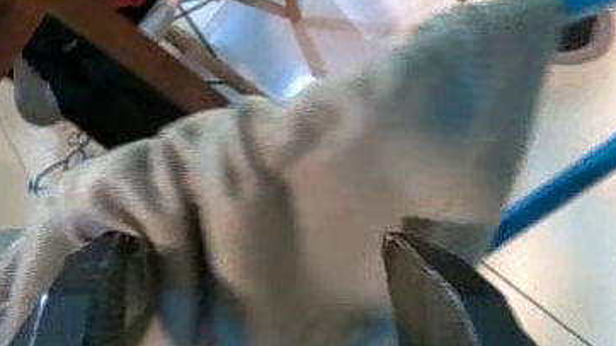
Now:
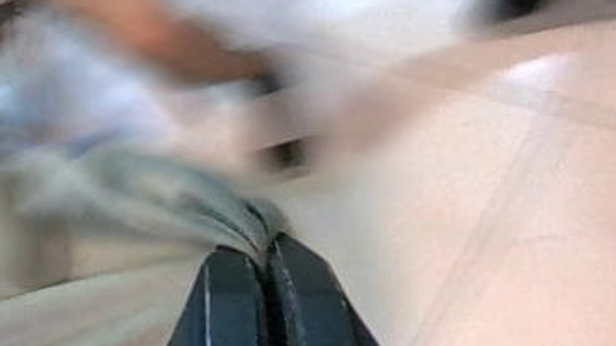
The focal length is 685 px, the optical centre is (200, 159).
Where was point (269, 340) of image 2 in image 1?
on the gripper
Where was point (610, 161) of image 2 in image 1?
out of view
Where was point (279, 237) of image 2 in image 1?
on the gripper
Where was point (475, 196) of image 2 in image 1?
out of view
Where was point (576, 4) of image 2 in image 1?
out of view
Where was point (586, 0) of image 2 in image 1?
out of view
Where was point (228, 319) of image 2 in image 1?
on the gripper
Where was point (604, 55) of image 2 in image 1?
out of view
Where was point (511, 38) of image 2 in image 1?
out of view
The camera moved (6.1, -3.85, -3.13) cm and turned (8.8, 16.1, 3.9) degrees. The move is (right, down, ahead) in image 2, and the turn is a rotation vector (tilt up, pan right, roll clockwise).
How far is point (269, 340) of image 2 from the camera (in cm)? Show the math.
Match in image 1: it moves with the camera, so can't triangulate
Depth by eye: about 8.6 cm
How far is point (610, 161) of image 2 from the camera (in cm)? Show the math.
Match in image 1: out of view, so can't triangulate
Depth by eye: about 85.0 cm
